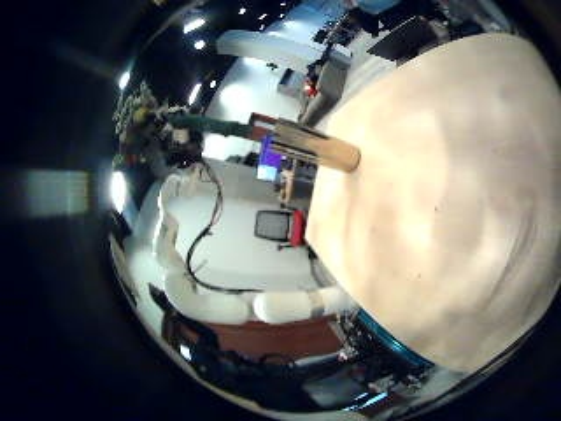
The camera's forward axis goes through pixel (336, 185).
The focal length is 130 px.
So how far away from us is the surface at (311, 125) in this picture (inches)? about 146.5in
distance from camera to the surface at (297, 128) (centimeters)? about 33.4cm
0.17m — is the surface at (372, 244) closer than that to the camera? no
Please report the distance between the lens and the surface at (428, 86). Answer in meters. about 0.238m
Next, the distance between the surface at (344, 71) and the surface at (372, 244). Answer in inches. about 143.1in
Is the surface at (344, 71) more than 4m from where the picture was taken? no
